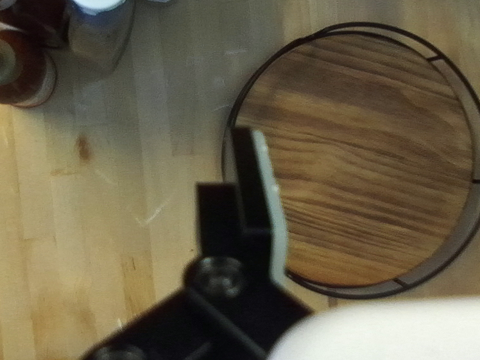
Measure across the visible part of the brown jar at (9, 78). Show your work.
True size ≈ 5.1 cm
Edge pixels: (1, 103), (24, 36)
Apparent size = √((24 - 1)² + (103 - 36)²) = 71 px
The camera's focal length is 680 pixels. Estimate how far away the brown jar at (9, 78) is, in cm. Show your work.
Distance = focal length · true size / apparent size = 680 · 5.1 / 71 = 48.8 cm
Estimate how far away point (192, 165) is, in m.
0.62
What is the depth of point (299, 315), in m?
0.10
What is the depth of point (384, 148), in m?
0.61
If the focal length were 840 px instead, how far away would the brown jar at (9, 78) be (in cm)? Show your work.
Distance = focal length · true size / apparent size = 840 · 5.1 / 71 = 60.3 cm
